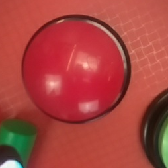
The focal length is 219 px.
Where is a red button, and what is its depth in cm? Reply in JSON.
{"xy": [75, 69], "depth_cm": 14.8}
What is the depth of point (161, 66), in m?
0.187
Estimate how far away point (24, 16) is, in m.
0.175
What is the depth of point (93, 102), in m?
0.155
